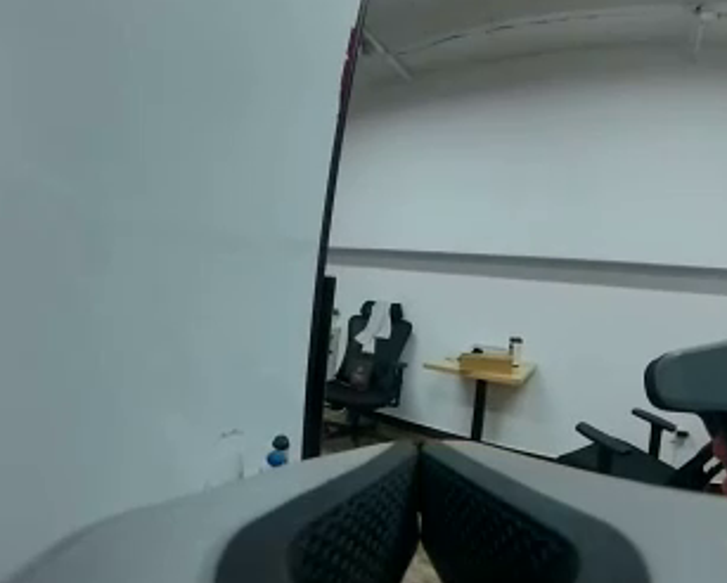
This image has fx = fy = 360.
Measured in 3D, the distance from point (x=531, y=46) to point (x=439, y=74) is 0.9 m.
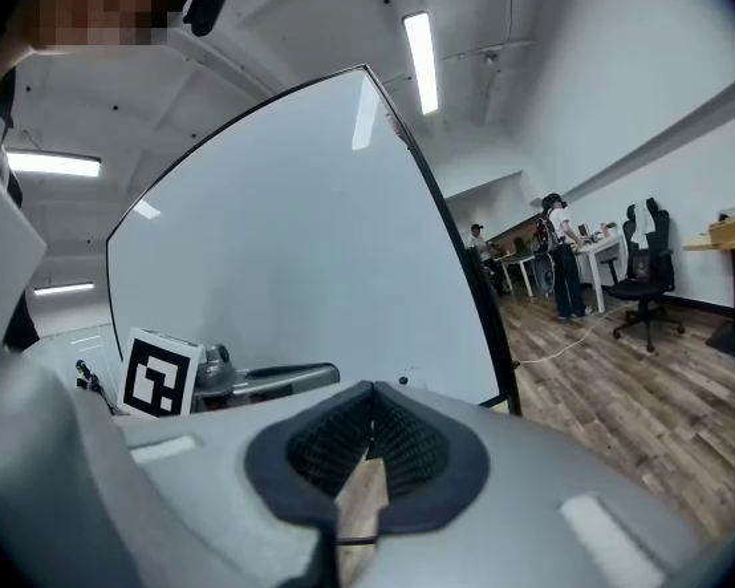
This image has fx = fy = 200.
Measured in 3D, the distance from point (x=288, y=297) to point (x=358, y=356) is 0.2 m.
